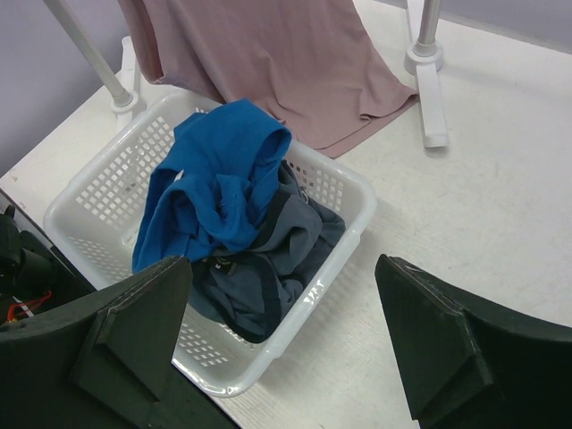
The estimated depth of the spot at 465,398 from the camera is 8 cm.
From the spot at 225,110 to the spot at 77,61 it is 45 cm.
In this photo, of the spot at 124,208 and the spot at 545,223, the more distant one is the spot at 124,208.
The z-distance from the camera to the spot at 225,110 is 41 cm.
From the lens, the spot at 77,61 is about 67 cm away.
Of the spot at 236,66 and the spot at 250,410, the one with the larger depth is the spot at 236,66.
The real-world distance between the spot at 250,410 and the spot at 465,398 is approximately 37 cm.
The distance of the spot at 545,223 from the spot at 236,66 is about 46 cm.
